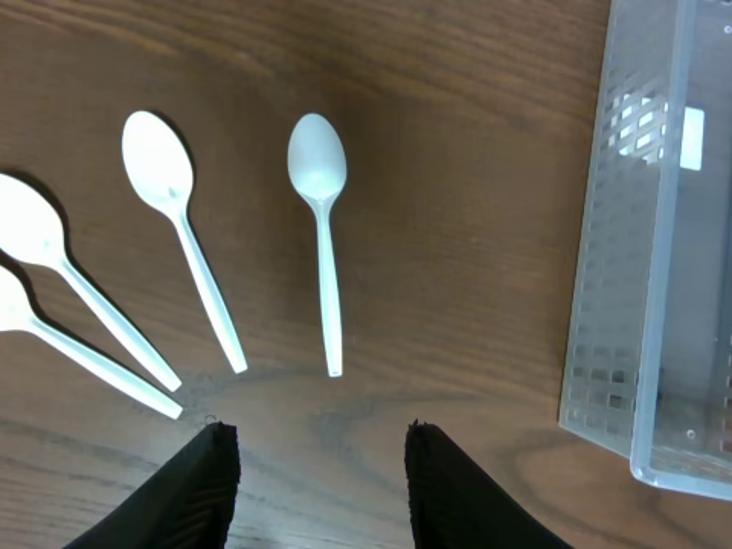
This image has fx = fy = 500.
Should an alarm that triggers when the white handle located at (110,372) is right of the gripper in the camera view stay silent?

Yes.

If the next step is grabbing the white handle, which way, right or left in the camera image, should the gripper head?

Left.

